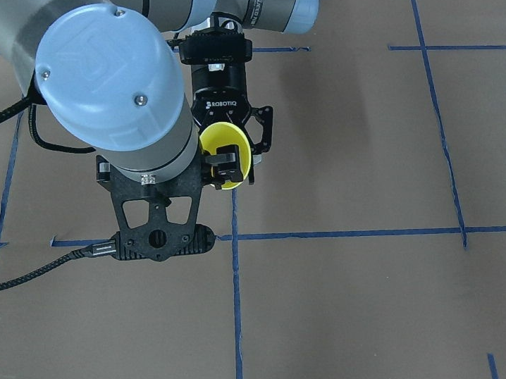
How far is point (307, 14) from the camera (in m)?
0.722
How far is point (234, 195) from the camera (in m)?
0.866
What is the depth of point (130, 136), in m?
0.282
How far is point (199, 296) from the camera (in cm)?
79.0
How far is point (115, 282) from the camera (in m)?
0.796
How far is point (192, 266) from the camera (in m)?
0.813
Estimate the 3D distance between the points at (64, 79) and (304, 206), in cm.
63.9
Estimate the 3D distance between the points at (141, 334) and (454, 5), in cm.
92.6
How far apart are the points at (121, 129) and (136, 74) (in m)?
0.032
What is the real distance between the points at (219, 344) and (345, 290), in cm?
22.3
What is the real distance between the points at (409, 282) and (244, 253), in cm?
28.2
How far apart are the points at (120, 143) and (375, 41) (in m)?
0.839
